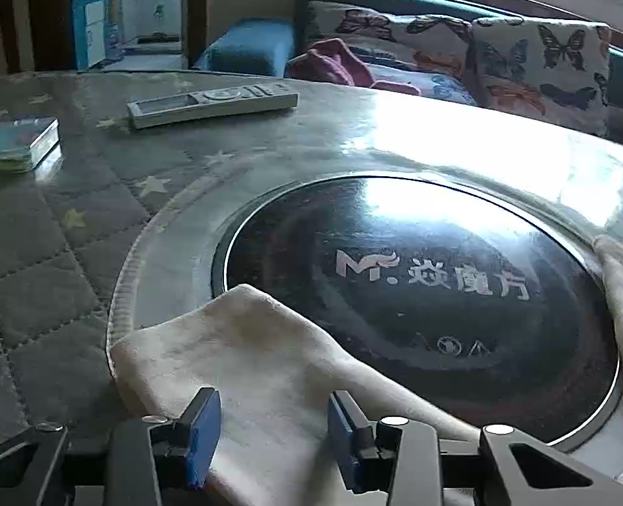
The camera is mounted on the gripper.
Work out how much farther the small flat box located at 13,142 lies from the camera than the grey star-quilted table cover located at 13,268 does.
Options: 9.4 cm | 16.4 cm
9.4 cm
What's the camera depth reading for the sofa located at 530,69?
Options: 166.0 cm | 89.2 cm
166.0 cm
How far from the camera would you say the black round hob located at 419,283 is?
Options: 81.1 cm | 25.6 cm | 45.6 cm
25.6 cm
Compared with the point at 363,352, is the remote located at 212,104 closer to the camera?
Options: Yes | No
No
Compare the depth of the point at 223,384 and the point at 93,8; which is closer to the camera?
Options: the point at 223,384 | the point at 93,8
the point at 223,384
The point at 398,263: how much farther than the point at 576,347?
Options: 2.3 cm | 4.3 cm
4.3 cm
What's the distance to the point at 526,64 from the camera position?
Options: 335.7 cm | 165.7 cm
165.7 cm
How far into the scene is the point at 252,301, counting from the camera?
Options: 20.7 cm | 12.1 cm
20.7 cm
